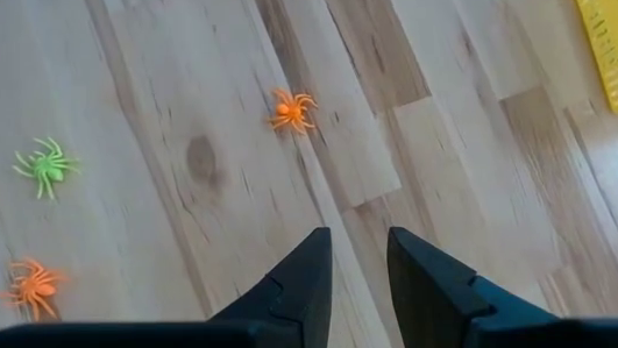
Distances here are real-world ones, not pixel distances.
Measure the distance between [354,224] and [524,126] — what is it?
0.449ft

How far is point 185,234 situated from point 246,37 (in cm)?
12.8

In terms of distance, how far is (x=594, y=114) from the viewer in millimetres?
257

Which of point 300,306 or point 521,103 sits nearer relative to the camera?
point 300,306

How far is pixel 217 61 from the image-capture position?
9.44 inches

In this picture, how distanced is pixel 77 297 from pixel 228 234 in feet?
0.285

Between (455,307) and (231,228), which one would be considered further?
(231,228)

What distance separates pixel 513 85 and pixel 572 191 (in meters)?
0.083

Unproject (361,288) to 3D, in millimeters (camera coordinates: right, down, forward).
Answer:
(32, 69, 225)

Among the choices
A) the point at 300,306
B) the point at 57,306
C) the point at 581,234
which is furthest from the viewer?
the point at 581,234

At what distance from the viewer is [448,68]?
0.830 ft

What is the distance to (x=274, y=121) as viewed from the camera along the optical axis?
0.236 m

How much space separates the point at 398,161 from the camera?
0.240 meters

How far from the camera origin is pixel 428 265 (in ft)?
0.256

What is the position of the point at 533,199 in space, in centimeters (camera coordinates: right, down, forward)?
(15.0, 1.7, 24.3)

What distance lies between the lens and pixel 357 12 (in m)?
0.254

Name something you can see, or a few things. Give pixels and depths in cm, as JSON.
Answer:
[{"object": "orange spider", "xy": [290, 108], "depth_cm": 23.7}]

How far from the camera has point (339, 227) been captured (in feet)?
0.754
